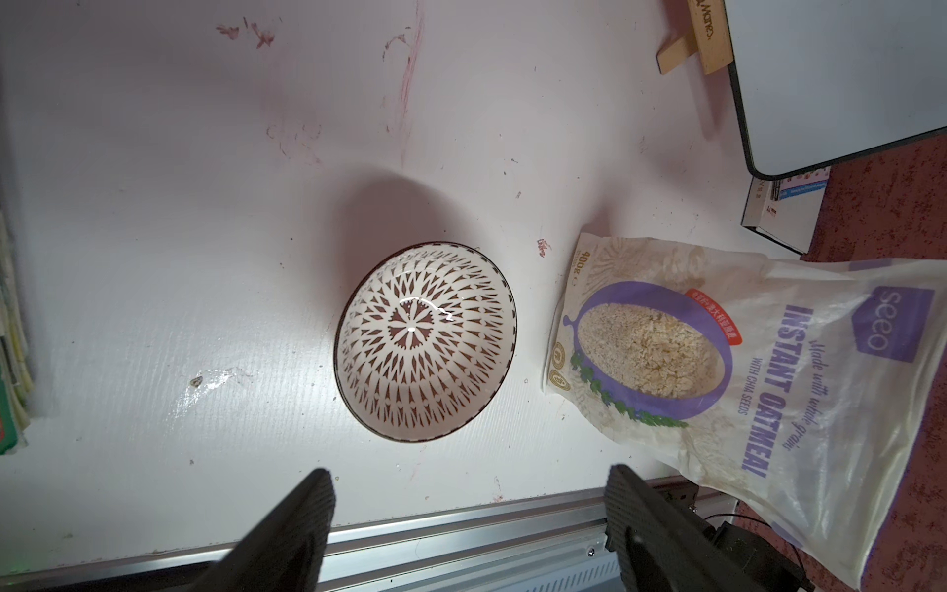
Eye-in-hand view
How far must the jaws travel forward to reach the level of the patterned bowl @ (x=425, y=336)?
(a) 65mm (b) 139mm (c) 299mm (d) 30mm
b
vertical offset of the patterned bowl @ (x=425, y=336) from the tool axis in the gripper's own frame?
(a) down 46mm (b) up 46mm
a
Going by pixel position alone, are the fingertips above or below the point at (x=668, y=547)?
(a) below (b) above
b
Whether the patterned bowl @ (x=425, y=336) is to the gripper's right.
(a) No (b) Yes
a
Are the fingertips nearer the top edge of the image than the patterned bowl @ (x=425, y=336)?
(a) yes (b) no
b
